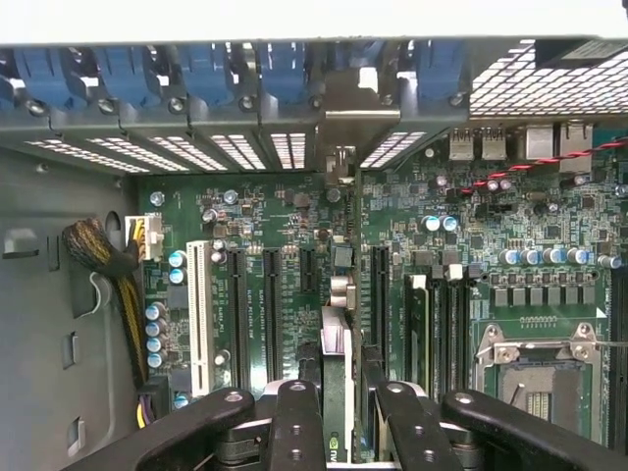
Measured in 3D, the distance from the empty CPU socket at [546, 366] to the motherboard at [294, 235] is 7 inches.
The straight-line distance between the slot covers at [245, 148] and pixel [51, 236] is 3 inches.
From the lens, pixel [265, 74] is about 4 inches away.
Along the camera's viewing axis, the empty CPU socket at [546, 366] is 9 inches out.
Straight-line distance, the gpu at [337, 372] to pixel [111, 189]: 6 inches.
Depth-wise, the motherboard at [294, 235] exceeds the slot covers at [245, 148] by 3 inches.
